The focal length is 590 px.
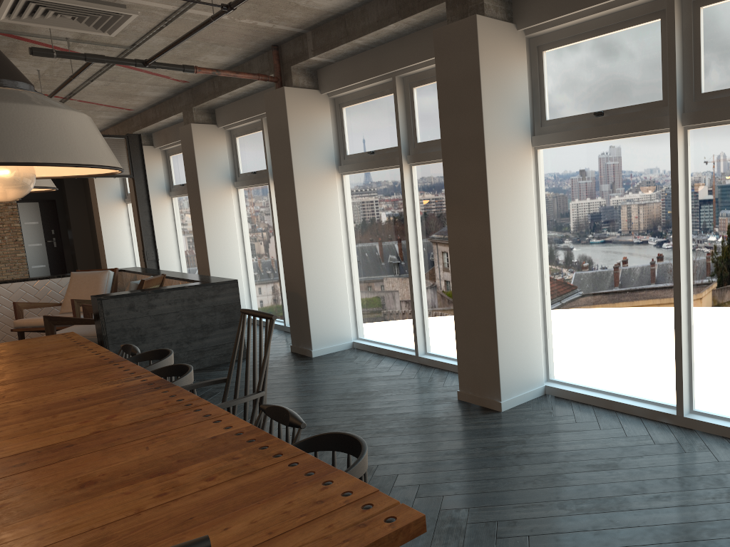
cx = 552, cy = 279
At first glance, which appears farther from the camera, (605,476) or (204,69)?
(204,69)

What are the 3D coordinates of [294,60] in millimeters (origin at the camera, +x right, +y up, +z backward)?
(-2482, 2097, -5684)

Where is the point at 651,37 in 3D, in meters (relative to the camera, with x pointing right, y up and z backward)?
(0.60, 1.49, -3.64)

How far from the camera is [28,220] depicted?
1346cm

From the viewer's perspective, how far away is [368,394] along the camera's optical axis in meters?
4.73

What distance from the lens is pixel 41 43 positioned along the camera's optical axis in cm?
533

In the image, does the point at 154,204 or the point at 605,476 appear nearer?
the point at 605,476

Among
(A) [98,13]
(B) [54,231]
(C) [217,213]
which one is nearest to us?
(A) [98,13]

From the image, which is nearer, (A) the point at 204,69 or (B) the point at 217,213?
(A) the point at 204,69

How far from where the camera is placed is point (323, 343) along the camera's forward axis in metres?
6.11

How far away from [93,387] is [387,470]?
4.76 feet

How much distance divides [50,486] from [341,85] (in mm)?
4838

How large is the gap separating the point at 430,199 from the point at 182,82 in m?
4.20

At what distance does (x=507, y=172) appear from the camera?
4102mm

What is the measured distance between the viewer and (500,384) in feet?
13.6

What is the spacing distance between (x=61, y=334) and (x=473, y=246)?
262 centimetres

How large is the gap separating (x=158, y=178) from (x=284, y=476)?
1027 centimetres

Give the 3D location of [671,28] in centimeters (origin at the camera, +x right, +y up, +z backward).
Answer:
(68, 145, -342)

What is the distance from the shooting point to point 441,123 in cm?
420

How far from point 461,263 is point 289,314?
9.71ft

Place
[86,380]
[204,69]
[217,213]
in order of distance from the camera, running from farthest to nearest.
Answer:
[217,213]
[204,69]
[86,380]

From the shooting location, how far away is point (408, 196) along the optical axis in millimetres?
5396

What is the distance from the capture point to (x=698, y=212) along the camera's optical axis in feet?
11.7
